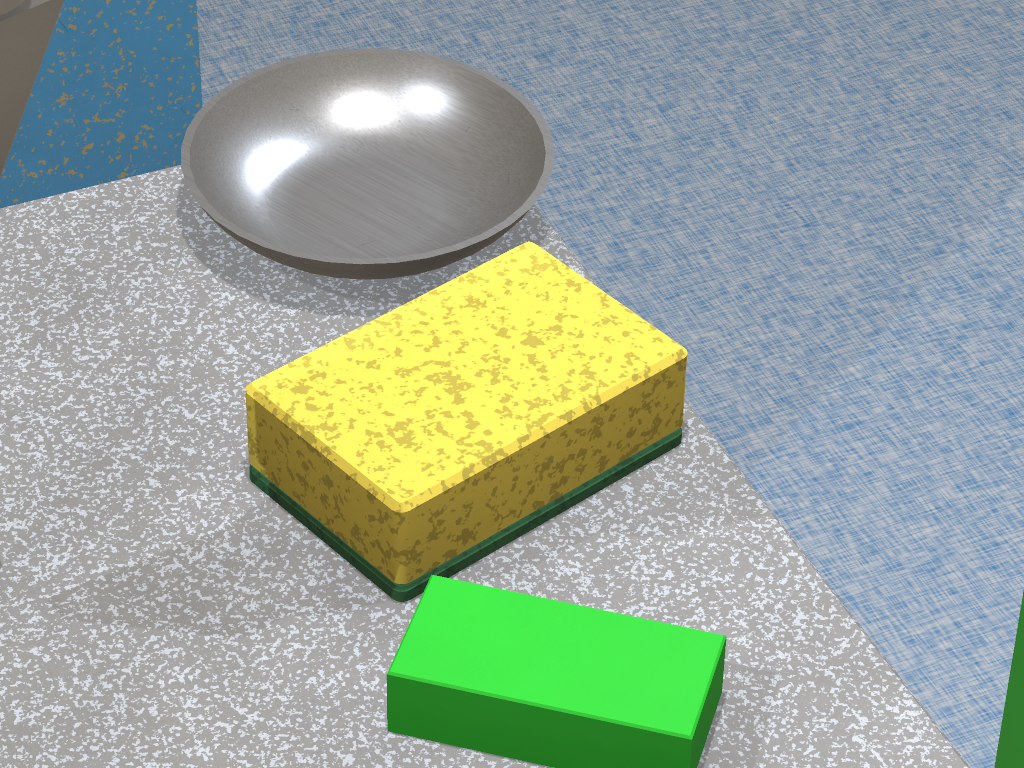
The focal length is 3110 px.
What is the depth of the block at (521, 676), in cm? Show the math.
Actual span ≈ 8.9 cm
Edges: (397, 651), (713, 716)
Apparent span = √((713 - 397)² + (716 - 651)²) = 323 px
Depth = focal length × actual span / apparent span = 3110 × 8.9 / 323 = 85.7 cm
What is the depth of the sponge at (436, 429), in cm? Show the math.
Actual span ≈ 12.2 cm
Edges: (291, 513), (637, 315)
Apparent span = √((637 - 291)² + (513 - 315)²) = 399 px
Depth = focal length × actual span / apparent span = 3110 × 12.2 / 399 = 95.1 cm
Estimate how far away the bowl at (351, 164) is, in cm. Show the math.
Actual span ≈ 12.2 cm
Edges: (181, 164), (552, 164)
Apparent span = 552 - 181 = 371 px
Depth = focal length × actual span / apparent span = 3110 × 12.2 / 371 = 102.3 cm
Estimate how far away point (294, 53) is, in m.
2.68
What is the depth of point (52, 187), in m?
1.45
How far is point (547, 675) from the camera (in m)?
0.85
